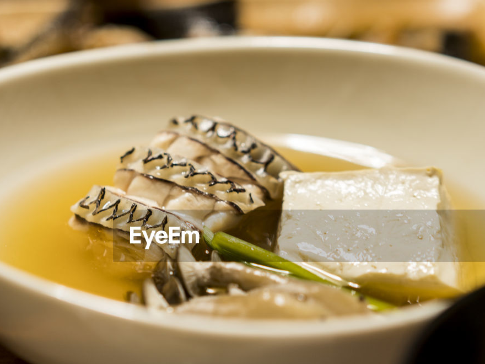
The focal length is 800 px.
Query: What's the depth of point (339, 231) in this frame?
Options: 203 mm | 308 mm
Result: 203 mm
Query: the depth at the white tofu block?
Options: 339 mm | 568 mm | 202 mm | 121 mm
Result: 202 mm
Query: Give an estimate of the distance between point (77, 274) and the white tofu block near (373, 229).
Options: 41 mm | 145 mm | 77 mm
Result: 77 mm
Query: Given point (77, 274) and point (327, 362), return the one closer to the camera.
Options: point (327, 362) | point (77, 274)
Result: point (327, 362)
Query: Give the depth of point (55, 202) relative to the camera.
Options: 234 mm | 498 mm | 110 mm | 52 mm
Result: 234 mm
Query: Please estimate how far point (55, 202) lies from point (327, 362).
Options: 74 mm | 119 mm | 46 mm | 29 mm
Result: 119 mm
